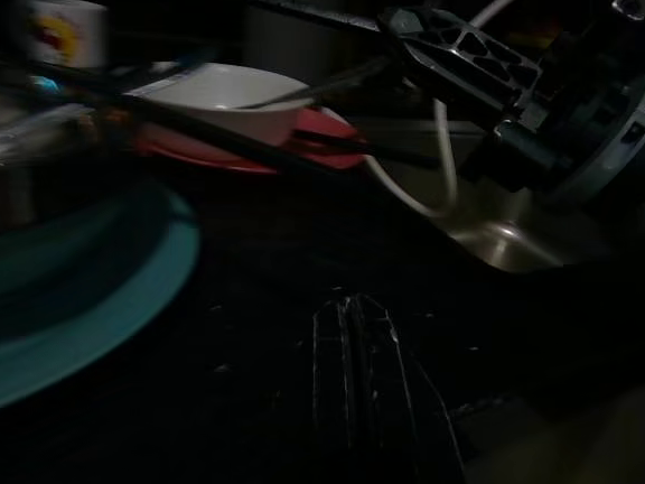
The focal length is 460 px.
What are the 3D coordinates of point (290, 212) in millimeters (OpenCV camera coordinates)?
(-21, -19, 292)

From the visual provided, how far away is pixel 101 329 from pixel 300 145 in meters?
0.26

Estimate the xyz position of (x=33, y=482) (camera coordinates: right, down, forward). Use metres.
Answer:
(-0.080, 0.067, 0.124)

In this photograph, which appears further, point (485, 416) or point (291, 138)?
point (291, 138)

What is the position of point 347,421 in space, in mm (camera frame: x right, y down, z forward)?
(4, 28, 70)

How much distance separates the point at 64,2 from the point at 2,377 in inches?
17.01

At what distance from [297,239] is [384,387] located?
193mm

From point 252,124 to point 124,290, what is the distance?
169mm

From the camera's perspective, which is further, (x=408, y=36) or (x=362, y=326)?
(x=408, y=36)

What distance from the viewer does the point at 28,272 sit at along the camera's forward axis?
0.551 feet

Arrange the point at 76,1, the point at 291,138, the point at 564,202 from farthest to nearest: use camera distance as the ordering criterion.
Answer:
the point at 76,1
the point at 291,138
the point at 564,202

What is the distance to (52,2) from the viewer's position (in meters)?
0.43

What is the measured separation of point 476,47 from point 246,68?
28.5 centimetres

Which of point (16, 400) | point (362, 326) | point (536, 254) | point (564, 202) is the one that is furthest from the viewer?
point (536, 254)

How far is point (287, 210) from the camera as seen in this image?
0.29m

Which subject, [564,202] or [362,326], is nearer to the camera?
[362,326]

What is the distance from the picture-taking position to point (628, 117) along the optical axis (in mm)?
160

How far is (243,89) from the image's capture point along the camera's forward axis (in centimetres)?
40.8

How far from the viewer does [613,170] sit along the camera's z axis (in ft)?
0.54

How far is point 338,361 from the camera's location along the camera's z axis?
0.08m

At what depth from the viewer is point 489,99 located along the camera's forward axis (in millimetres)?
180

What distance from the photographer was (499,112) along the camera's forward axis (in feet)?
0.59

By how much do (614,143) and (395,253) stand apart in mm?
130
